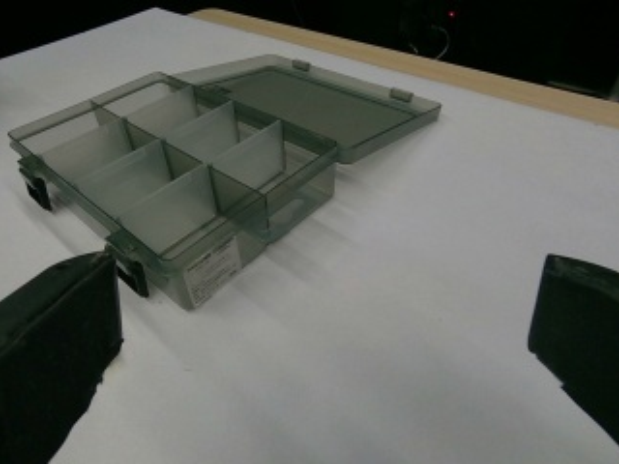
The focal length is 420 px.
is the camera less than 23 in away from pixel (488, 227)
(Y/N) Y
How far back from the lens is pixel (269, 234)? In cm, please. ~23.2 cm
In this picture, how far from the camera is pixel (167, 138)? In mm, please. ~272 mm
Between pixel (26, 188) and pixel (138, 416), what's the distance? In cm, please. ~22.2 cm
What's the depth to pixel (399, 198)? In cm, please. ~28.3 cm
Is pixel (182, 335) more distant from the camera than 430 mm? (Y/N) N
